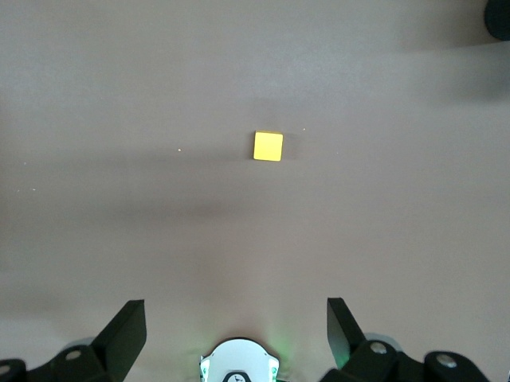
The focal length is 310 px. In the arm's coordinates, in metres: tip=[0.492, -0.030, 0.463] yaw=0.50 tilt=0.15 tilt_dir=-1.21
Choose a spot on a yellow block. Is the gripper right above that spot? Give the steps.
Yellow block: pixel (268, 141)
Where the gripper would land: (253, 160)
Error right in the image ≈ 0.028 m
Error up in the image ≈ 0.044 m
Image right, in the arm's axes = (cos(yaw), sin(yaw)) = (cos(0.50), sin(0.50)) = (0.878, 0.479)
Image up, in the arm's axes = (-sin(yaw), cos(yaw)) = (-0.479, 0.878)
Move = error right × image right + error up × image up = 0.028 × (0.878, 0.479) + 0.044 × (-0.479, 0.878) = (0.004, 0.052) m
Goal = tip + move = (0.492, -0.030) + (0.004, 0.052) = (0.496, 0.022) m
Distance to move = √(0.004² + 0.052²) = 0.052 m
Lined up (within 0.02 m)? 0.052 ≥ 0.02, so no
